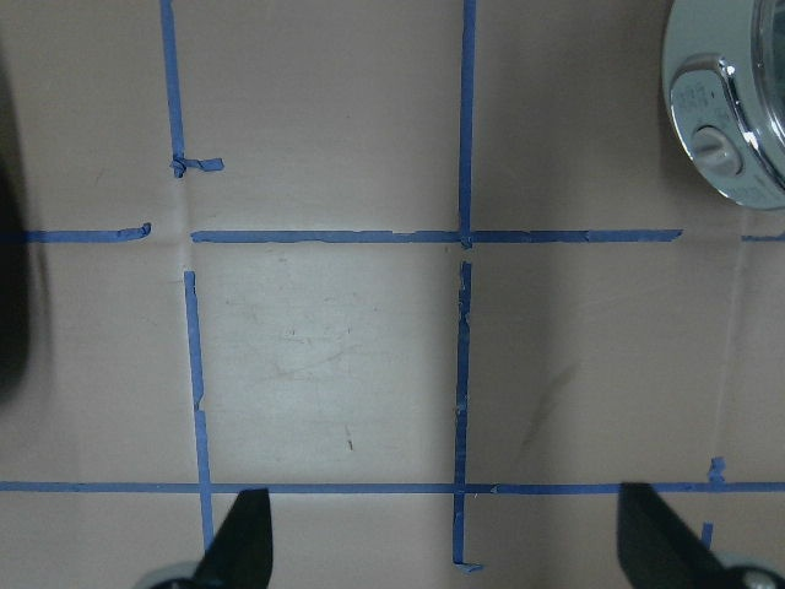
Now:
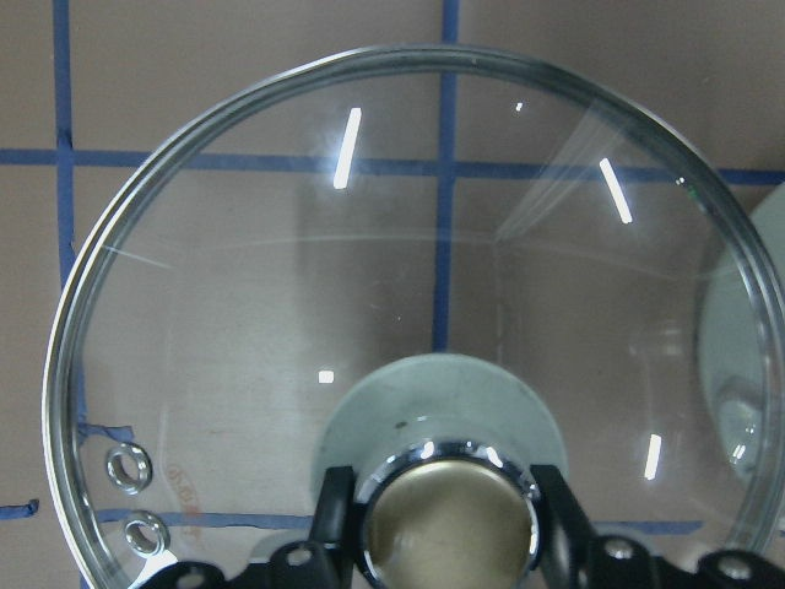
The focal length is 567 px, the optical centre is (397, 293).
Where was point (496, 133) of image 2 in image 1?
out of view
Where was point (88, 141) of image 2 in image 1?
out of view
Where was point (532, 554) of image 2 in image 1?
moved
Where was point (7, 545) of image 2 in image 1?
[128, 263]
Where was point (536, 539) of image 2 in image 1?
moved
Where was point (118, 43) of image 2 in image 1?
out of view
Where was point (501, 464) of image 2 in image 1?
moved
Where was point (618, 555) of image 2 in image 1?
on the gripper
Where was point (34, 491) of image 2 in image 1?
[147, 216]
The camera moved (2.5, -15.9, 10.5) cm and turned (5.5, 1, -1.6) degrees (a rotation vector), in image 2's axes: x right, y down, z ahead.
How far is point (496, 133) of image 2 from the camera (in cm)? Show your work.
In image 1: out of view, so can't triangulate
Depth by eye ≈ 35.5 cm
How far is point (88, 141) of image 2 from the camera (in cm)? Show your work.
In image 1: out of view, so can't triangulate
Depth by eye ≈ 35.5 cm
